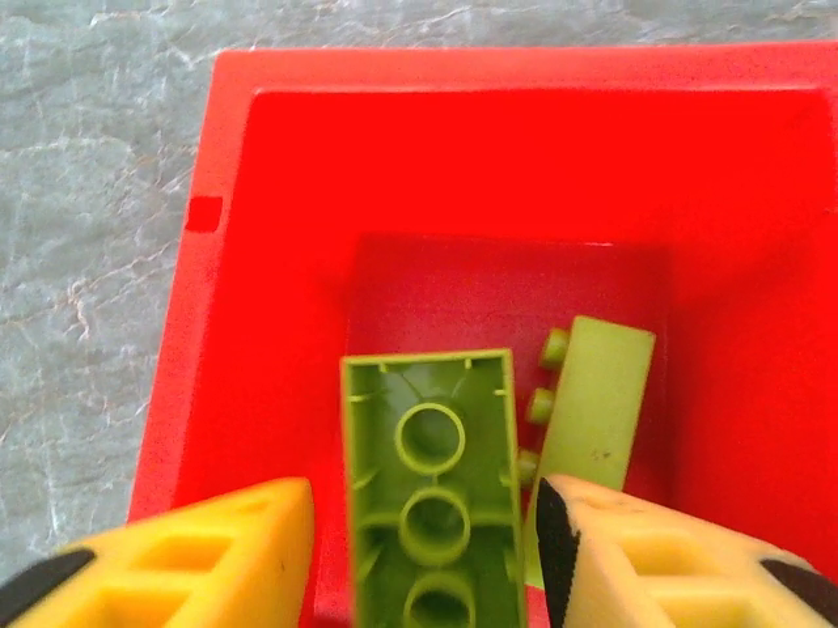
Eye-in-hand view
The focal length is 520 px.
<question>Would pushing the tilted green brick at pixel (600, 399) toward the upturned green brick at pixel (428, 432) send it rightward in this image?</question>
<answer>no</answer>
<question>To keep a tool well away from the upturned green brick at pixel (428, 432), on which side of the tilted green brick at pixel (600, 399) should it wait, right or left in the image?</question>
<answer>right</answer>
